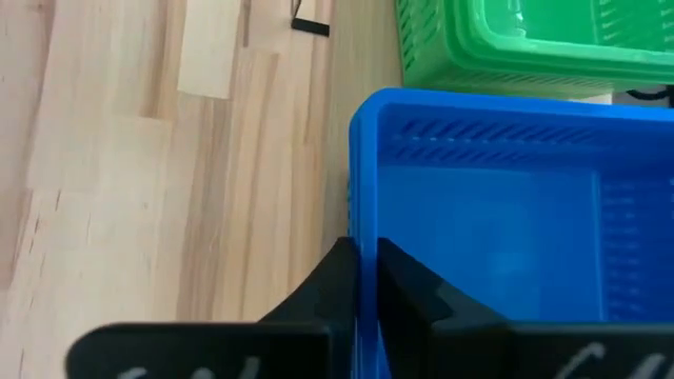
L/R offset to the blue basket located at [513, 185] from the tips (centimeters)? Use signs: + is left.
-8.1
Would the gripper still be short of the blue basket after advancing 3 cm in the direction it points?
Yep
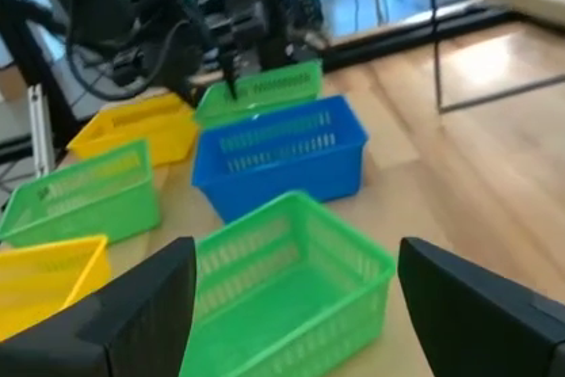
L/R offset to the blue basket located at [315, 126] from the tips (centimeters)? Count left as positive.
-4.2
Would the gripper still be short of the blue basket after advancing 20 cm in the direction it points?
Yep
